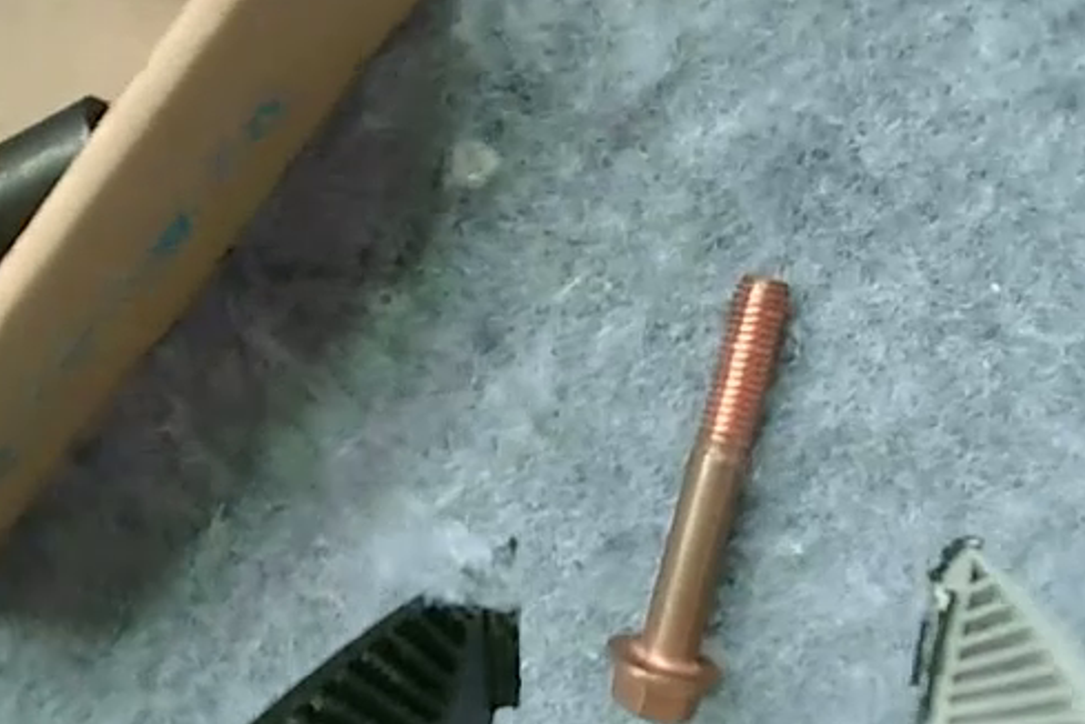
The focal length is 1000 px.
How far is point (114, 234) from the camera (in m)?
0.13
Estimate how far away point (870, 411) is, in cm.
16.8
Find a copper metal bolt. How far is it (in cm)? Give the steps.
Location: (702, 500)
Edge pixels: (652, 719), (741, 280)
Span in the image = sqrt((741 - 652)^2 + (719 - 280)^2) = 448 px
Physical span ≈ 7.3 cm
Distance from the camera = focal length * physical span / span in the image = 1000 * 7.3 / 448 = 16.3 cm
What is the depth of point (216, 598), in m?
0.18
